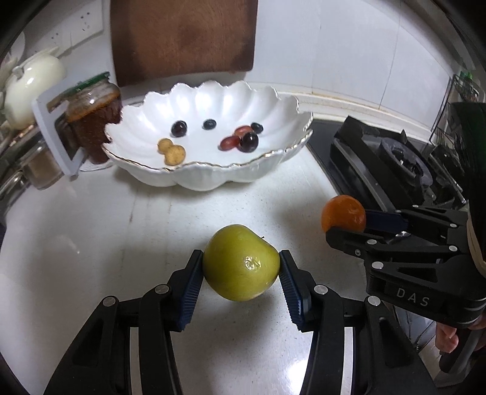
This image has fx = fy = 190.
[request] Which way along the image's horizontal axis does the orange located at (343, 211) need to go to meet the green apple? Reply with left or right.
[reply] left
[request] Looking at the orange located at (343, 211), would the green apple have to come closer to the camera or go farther from it to end up there?
[reply] farther
[request] Given a 1.9 cm finger opening, is the green apple too wide? Yes or no?
[reply] yes
